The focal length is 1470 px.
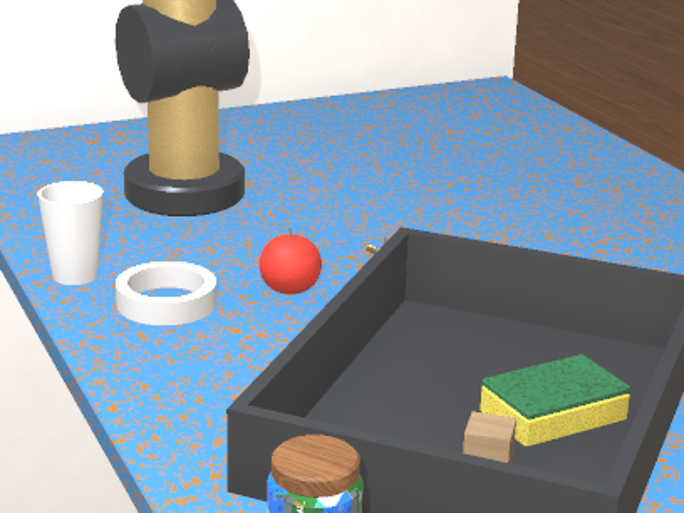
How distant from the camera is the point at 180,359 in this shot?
1.352 m

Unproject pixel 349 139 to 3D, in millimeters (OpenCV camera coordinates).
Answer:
(10, -152, 1928)

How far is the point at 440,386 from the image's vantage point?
1.312 meters

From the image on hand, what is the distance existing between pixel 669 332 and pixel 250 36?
33.37 inches

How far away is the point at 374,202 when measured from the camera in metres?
1.728

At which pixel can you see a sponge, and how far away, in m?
[557,399], 1.229 m

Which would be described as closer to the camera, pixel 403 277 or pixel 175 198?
pixel 403 277

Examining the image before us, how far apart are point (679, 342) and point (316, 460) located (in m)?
0.415

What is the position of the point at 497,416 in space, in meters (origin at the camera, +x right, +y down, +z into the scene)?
(0.125, 0.129, 1.192)

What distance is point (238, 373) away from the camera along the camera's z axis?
1331 mm

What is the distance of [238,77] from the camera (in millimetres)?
1663

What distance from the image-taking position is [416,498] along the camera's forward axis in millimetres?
1085

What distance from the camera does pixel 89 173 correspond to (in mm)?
1792

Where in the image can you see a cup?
[72, 230]

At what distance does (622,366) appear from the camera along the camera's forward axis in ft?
4.454

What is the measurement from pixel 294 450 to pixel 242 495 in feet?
0.612

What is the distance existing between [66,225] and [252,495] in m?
0.437
